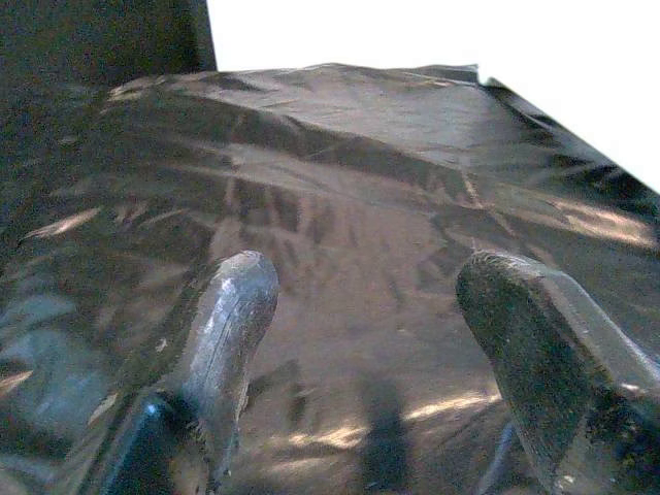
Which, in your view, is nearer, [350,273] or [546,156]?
[350,273]

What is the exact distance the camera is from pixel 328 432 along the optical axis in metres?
0.156

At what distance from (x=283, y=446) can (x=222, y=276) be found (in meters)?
0.100

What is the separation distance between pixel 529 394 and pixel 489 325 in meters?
0.019

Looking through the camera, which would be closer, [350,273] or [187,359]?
[187,359]

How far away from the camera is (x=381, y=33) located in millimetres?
716

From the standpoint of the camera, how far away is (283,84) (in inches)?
22.33

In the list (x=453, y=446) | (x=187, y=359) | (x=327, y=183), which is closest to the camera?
(x=187, y=359)

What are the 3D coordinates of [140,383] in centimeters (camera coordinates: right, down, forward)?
(-2.8, 1.9, 5.9)

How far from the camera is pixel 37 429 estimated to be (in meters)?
0.161

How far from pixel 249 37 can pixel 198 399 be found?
0.724 metres

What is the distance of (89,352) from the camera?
19.0 cm

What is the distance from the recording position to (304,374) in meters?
0.178

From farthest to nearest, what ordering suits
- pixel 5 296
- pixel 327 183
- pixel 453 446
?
pixel 327 183, pixel 5 296, pixel 453 446

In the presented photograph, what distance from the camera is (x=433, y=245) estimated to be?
0.260 metres

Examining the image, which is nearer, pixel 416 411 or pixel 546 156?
pixel 416 411

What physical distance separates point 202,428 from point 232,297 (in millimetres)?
22

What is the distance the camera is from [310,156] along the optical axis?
0.368 m

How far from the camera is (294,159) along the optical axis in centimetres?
36.1

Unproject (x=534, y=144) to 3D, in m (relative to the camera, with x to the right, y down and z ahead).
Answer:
(0.198, -0.104, 0.418)

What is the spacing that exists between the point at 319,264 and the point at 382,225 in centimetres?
5.8

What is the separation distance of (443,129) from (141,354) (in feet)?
1.432

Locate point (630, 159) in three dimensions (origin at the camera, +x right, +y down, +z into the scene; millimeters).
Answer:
(230, -70, 327)
